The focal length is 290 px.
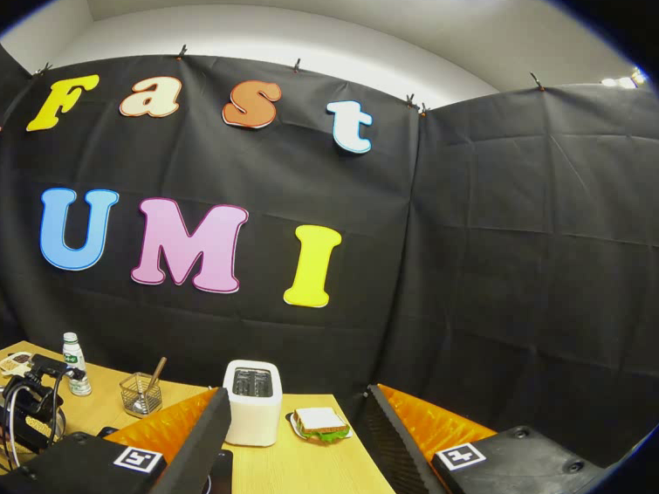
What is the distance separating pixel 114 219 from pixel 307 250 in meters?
0.71

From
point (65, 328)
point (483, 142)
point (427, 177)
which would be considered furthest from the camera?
point (427, 177)

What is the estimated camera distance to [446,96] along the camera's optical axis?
6.135ft

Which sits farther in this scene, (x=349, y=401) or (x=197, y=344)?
(x=349, y=401)

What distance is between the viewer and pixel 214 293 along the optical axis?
2.857 feet

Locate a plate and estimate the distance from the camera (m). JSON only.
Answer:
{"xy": [294, 426], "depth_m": 0.550}

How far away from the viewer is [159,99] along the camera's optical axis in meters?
0.82

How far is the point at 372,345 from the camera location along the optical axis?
1.09 m

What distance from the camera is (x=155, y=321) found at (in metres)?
0.79

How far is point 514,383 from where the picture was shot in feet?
2.05

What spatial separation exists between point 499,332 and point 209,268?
0.99m

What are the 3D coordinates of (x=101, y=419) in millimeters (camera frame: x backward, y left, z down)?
(-367, 524, 455)

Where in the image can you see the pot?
(39, 425)

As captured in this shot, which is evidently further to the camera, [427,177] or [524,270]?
[427,177]

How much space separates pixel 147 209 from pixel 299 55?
1241mm

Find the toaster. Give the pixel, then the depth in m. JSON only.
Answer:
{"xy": [253, 399], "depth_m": 0.452}

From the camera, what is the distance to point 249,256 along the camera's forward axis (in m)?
0.92

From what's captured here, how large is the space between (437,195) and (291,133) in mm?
655

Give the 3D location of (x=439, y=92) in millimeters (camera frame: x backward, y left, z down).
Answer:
(-1845, -934, -1440)

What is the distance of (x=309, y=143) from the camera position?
1.03 metres
